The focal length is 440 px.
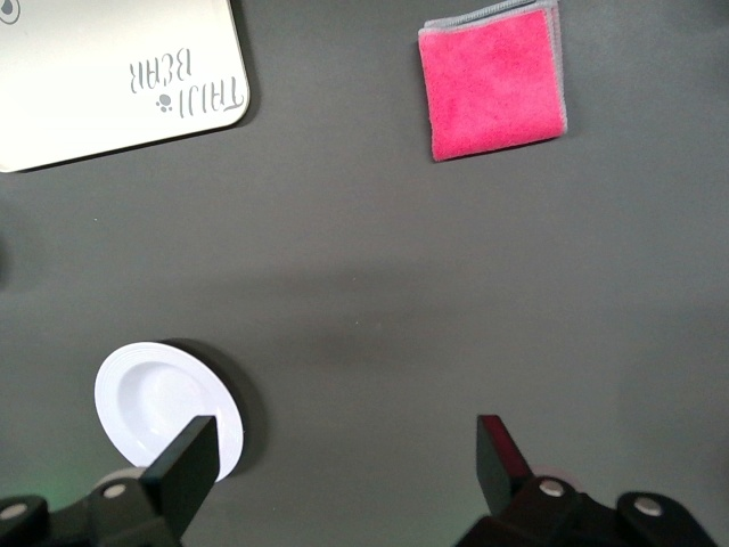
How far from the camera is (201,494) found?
13.8 centimetres

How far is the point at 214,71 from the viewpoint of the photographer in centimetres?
46.2

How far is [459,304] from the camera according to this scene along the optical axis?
482 mm

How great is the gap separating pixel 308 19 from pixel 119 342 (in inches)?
18.95

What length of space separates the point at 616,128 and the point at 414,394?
1.151 ft

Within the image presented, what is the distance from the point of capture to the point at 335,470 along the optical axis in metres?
0.586

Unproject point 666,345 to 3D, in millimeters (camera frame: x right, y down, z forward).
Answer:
(305, 72, 446)

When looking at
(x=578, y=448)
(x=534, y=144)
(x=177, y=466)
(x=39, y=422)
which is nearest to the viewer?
(x=177, y=466)

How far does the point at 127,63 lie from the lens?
1.582ft

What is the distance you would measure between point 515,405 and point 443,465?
0.406 ft

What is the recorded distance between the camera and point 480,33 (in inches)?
15.52

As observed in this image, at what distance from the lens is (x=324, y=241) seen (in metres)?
0.495

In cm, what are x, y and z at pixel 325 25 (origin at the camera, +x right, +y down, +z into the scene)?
(-4.2, -24.5, 42.9)

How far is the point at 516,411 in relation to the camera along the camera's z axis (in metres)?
0.504

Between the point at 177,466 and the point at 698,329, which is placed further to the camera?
the point at 698,329

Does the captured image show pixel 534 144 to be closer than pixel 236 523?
Yes

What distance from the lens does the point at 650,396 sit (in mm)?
465

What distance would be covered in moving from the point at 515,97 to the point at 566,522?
1.261 feet

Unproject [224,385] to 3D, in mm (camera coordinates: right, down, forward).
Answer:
(-191, 148, 587)

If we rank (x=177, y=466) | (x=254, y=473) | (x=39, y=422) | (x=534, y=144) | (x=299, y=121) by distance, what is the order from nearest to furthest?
(x=177, y=466)
(x=534, y=144)
(x=299, y=121)
(x=254, y=473)
(x=39, y=422)

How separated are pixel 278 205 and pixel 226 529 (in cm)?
51.3

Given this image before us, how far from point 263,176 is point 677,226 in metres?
0.419

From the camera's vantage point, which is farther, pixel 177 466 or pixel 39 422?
pixel 39 422
